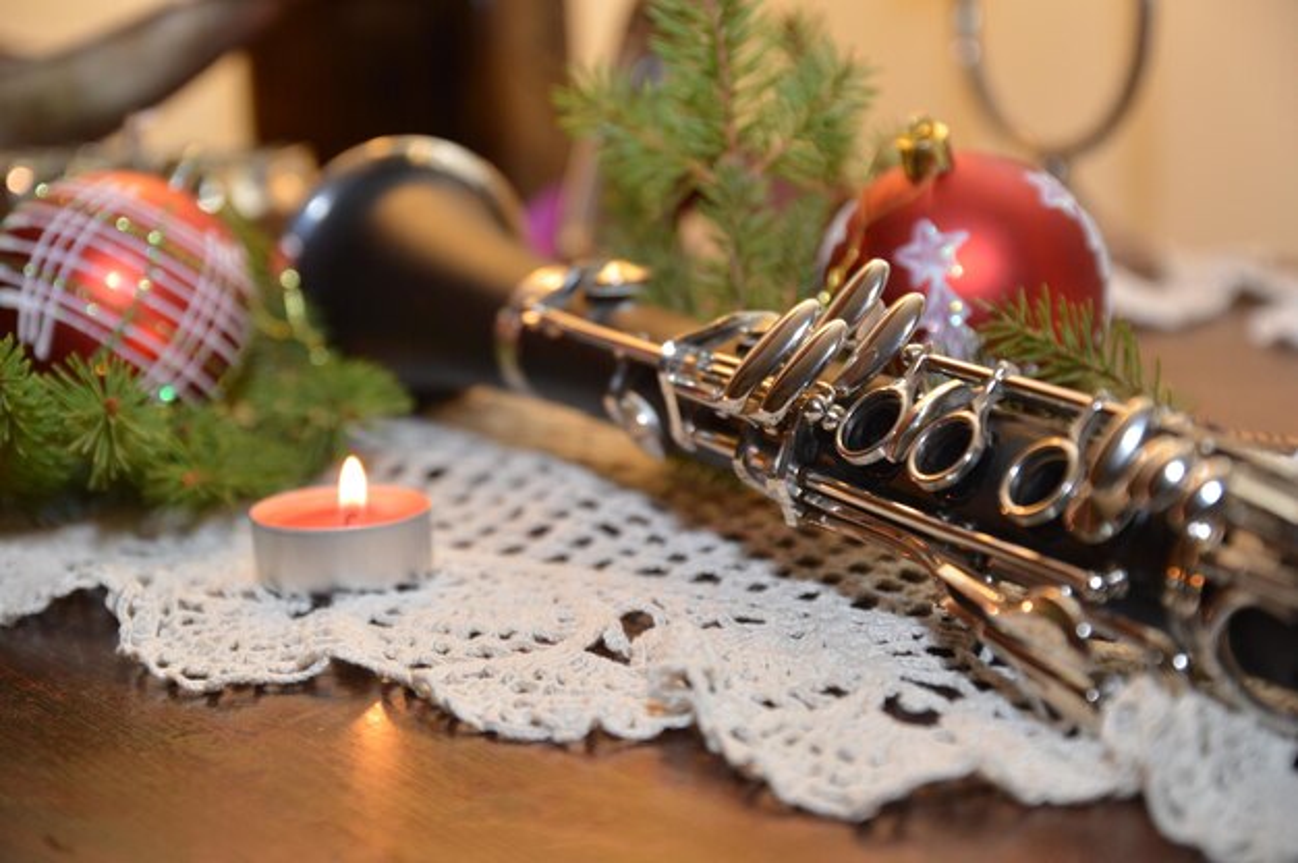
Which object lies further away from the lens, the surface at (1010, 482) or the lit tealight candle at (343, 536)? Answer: The lit tealight candle at (343, 536)
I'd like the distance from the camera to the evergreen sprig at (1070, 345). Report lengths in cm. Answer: 54.0cm
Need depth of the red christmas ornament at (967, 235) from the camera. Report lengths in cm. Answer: 56.6cm
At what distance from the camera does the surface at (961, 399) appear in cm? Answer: 50.0cm
